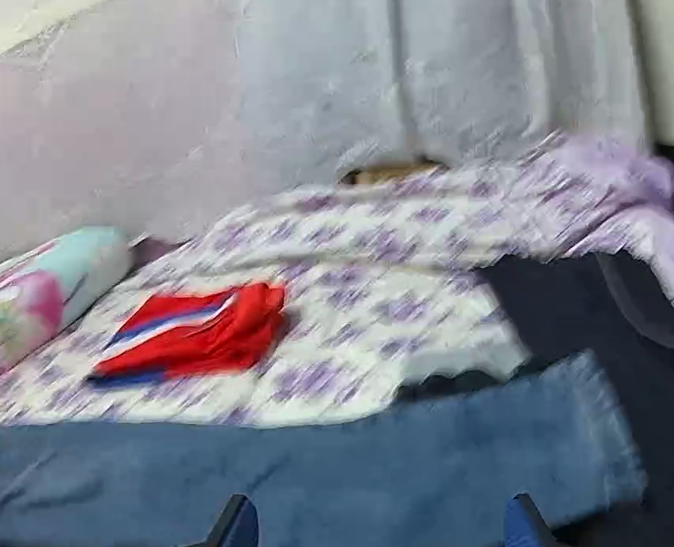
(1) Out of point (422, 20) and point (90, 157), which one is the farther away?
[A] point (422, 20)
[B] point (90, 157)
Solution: [B] point (90, 157)
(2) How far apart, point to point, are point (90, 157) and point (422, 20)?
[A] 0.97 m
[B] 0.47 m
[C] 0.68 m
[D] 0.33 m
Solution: [C] 0.68 m
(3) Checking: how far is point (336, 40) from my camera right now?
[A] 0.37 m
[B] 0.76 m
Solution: [B] 0.76 m
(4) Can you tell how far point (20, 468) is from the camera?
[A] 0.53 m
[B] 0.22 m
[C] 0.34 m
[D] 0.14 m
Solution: [C] 0.34 m
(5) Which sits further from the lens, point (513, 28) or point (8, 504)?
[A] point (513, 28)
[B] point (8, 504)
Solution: [A] point (513, 28)
